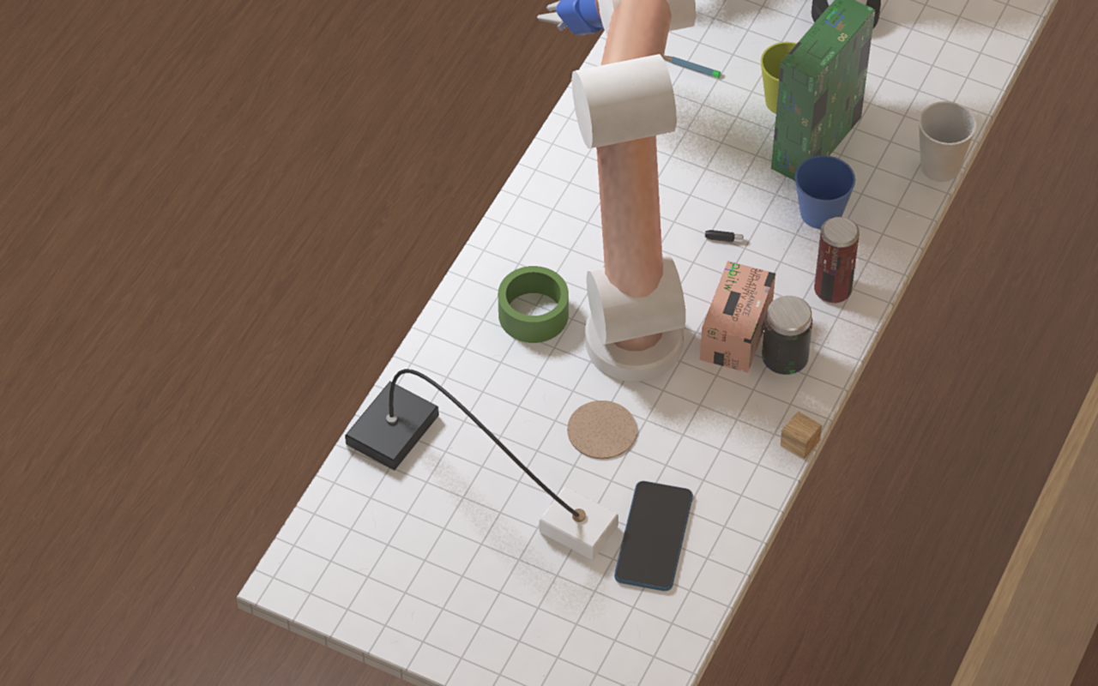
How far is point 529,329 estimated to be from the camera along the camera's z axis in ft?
12.962

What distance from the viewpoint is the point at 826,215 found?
4.059 m

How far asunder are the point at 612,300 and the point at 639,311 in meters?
0.039

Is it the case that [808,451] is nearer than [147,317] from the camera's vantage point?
Yes

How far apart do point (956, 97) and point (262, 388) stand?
1.464 metres

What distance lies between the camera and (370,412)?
3874 millimetres

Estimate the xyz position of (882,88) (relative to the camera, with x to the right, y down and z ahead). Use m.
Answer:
(0.491, -0.375, 4.252)

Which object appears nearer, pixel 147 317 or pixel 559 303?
pixel 559 303

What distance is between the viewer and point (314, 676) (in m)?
4.746

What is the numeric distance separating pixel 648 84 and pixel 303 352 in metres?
1.635

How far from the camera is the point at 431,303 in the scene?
4.016 meters

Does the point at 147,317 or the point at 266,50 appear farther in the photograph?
the point at 266,50

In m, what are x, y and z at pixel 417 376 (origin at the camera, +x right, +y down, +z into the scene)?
(-0.172, 0.043, 3.777)

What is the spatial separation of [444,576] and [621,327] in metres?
0.411

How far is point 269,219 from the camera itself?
5324 mm

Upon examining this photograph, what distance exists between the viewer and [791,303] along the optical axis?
3883mm

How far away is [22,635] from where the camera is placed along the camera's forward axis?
15.726ft
